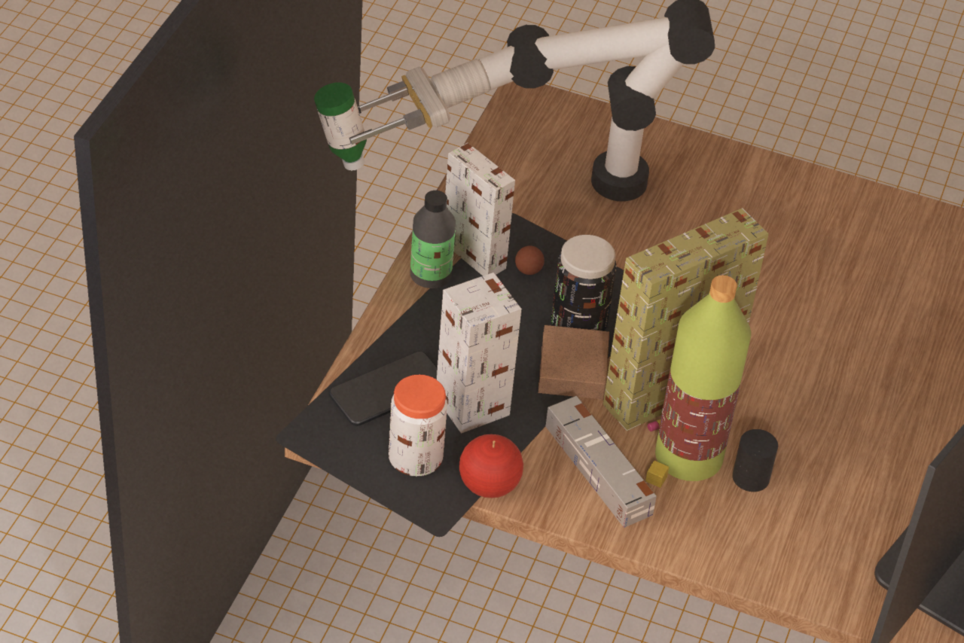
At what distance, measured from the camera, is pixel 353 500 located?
386.0cm

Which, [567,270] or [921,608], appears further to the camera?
[567,270]

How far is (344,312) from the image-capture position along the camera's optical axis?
3.80m

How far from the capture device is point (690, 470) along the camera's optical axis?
9.140 feet

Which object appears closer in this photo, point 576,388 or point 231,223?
point 576,388

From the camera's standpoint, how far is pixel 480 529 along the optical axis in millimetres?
3834

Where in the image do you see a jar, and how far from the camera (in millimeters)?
[584, 284], 2874 millimeters

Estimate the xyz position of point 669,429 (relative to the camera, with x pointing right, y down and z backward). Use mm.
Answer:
(234, 135, -2759)

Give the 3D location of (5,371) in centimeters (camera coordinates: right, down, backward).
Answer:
(-86.7, 9.1, -401.5)

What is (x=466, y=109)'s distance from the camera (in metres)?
4.60

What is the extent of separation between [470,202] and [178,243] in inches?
15.45

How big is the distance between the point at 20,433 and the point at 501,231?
1.30 m

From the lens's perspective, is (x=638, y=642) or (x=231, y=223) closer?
(x=231, y=223)

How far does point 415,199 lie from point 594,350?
155.0 centimetres

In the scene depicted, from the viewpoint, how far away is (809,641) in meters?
3.71

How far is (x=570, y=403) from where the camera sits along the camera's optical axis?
282.5cm

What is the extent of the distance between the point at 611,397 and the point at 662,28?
1.689ft

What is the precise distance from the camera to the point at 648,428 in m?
2.85
